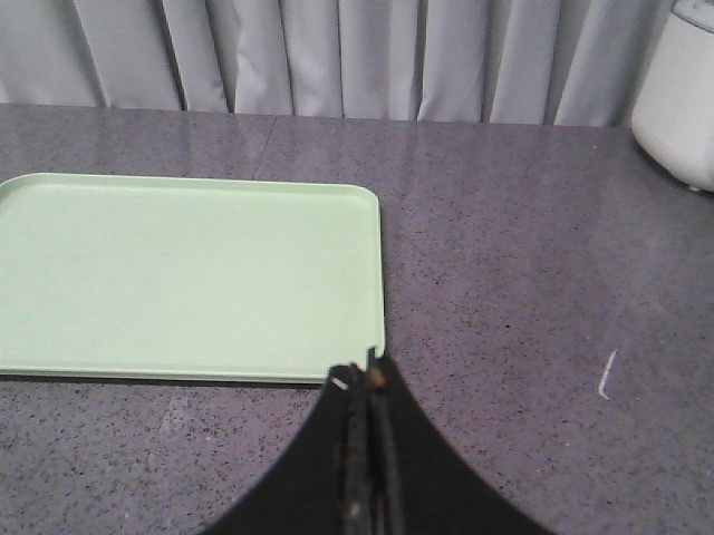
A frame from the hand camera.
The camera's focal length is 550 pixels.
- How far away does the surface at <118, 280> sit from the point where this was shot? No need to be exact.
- 447 millimetres
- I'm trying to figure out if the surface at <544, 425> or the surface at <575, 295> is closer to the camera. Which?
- the surface at <544, 425>
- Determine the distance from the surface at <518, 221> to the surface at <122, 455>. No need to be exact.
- 400 millimetres
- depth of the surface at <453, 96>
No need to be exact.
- 725 millimetres
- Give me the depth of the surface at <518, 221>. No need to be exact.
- 545 millimetres
